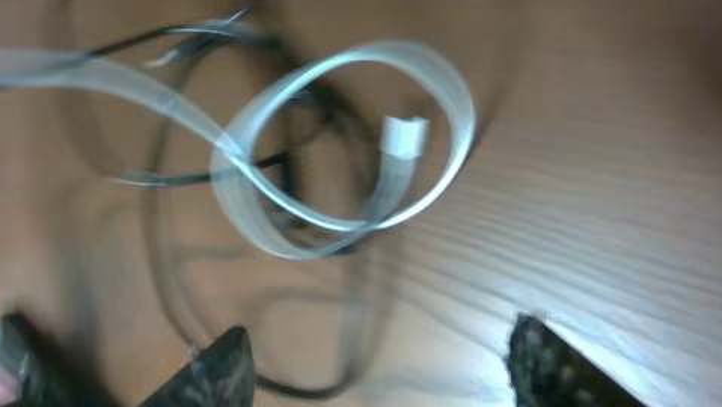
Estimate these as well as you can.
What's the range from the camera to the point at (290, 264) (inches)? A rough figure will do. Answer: 11
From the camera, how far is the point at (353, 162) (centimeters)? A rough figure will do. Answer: 24
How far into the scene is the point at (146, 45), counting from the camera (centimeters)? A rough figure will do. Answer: 37
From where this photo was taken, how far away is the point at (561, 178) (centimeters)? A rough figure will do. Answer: 18
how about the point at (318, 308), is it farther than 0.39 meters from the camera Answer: no
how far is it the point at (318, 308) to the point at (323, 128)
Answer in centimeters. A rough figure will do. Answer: 10
